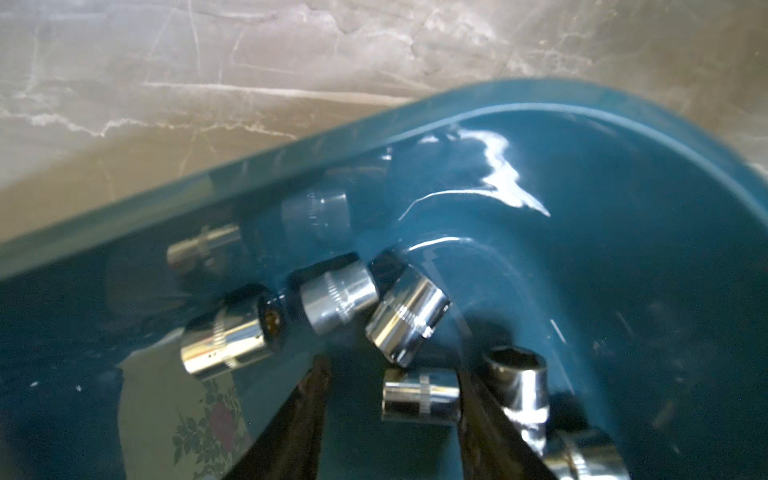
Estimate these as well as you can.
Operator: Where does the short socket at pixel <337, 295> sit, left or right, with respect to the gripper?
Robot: left
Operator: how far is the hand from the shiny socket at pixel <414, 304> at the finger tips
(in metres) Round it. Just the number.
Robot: 0.03
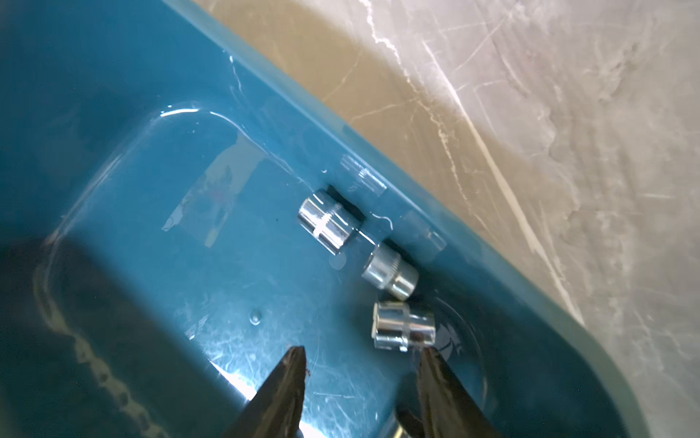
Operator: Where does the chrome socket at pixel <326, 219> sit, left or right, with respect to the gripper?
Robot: left
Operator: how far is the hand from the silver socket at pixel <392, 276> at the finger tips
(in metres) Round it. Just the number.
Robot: 0.03
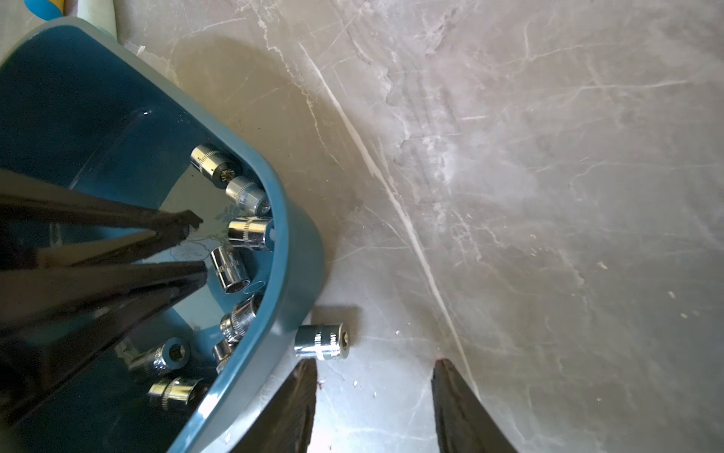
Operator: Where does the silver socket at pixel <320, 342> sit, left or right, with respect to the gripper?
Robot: left
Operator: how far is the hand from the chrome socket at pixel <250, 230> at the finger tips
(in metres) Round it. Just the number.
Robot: 0.10
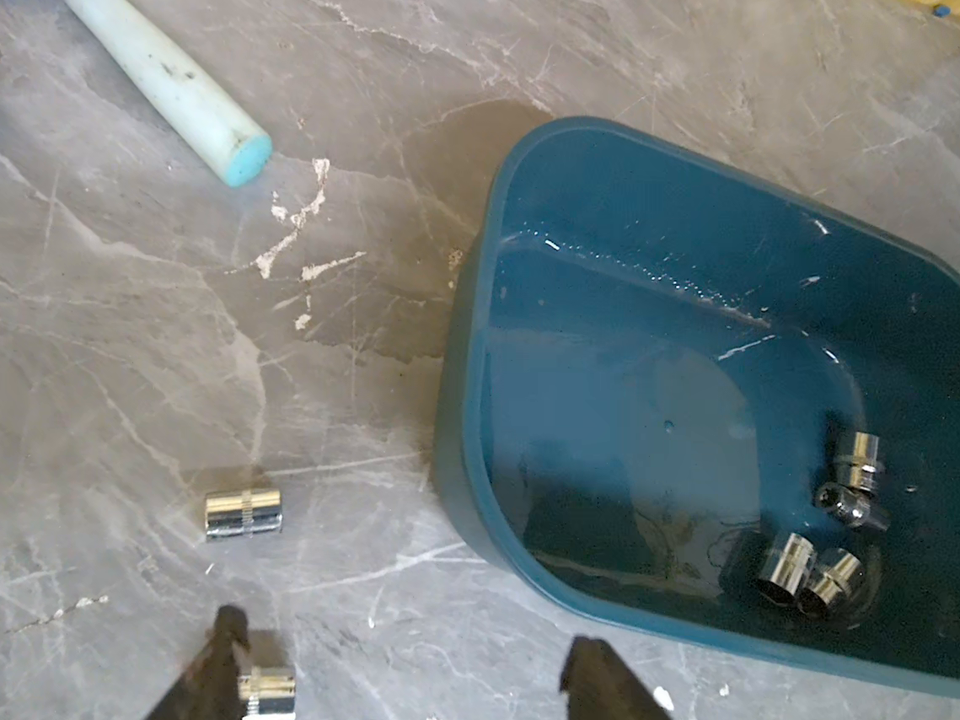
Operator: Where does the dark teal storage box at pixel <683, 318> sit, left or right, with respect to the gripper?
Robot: right
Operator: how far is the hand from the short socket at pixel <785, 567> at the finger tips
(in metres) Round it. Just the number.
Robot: 0.22
